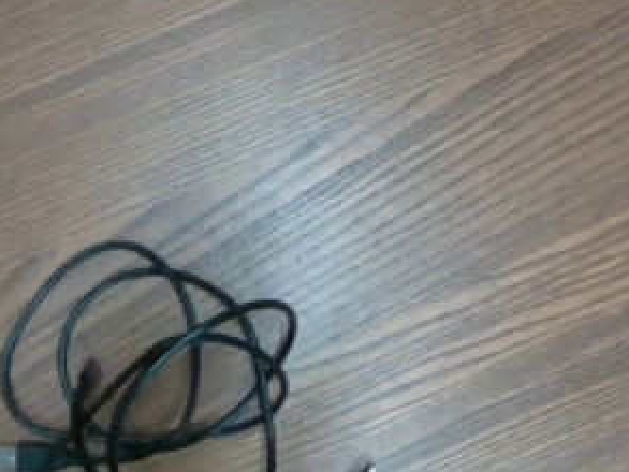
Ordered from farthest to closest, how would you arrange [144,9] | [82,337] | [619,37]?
[619,37]
[144,9]
[82,337]

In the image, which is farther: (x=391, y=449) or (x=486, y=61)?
(x=486, y=61)

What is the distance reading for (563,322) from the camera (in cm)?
42.9

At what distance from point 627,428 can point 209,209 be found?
0.290 metres

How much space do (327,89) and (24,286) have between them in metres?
0.214

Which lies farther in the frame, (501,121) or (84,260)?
(501,121)

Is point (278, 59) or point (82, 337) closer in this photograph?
point (82, 337)

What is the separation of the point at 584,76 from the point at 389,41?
5.01 inches

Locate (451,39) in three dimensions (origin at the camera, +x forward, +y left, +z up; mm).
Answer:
(444, -86, 122)

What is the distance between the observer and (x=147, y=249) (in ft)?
1.331

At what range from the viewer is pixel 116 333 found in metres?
0.402

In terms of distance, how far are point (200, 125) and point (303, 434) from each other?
19.4 centimetres

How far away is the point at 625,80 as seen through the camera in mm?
453

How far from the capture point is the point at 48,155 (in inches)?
16.19

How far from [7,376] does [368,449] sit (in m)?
0.213

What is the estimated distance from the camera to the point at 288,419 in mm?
406

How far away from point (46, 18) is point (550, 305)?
35.1cm

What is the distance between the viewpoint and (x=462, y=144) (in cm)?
43.7

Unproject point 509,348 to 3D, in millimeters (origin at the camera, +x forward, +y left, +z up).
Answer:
(424, -119, -69)

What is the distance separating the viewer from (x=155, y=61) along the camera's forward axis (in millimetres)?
425

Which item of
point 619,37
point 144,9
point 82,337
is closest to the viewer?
point 82,337

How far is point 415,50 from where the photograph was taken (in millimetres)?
441

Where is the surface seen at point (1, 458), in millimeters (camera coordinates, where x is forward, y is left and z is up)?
(383, 177, -125)
